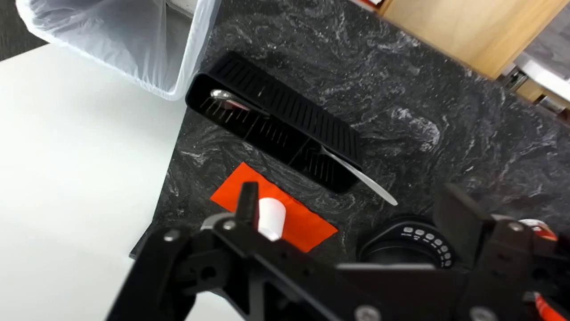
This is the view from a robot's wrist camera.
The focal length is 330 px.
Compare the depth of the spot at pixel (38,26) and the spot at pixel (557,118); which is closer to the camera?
the spot at pixel (557,118)
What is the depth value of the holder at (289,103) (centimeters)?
47.9 cm
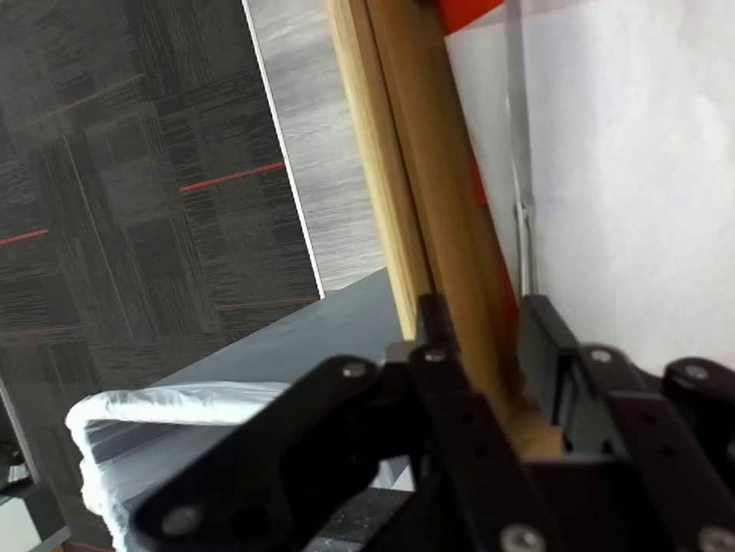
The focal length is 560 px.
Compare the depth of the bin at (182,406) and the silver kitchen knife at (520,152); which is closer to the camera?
the silver kitchen knife
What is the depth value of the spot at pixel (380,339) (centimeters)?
64.2 cm
